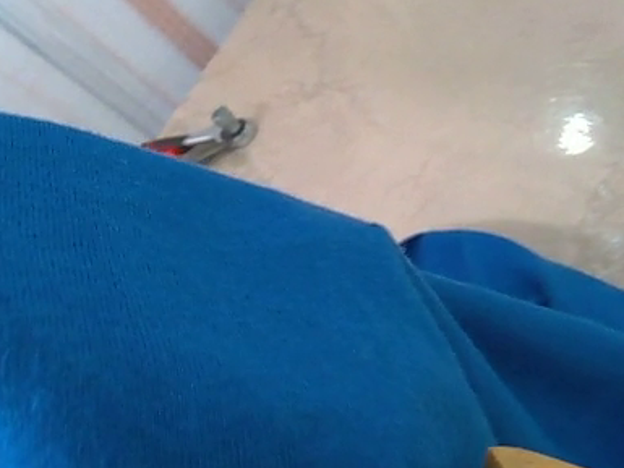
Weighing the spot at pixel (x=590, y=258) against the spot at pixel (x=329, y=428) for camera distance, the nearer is the spot at pixel (x=329, y=428).
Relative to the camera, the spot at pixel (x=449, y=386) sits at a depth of 9.1 centimeters.
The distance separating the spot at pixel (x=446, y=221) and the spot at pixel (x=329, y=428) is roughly 34.6 centimeters.
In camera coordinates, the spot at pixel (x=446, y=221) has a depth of 40.7 centimeters.
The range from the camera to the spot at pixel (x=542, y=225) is 36.3 centimeters.
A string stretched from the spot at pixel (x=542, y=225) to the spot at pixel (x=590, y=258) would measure 3.7 centimeters.
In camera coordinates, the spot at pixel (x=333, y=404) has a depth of 7.6 centimeters.
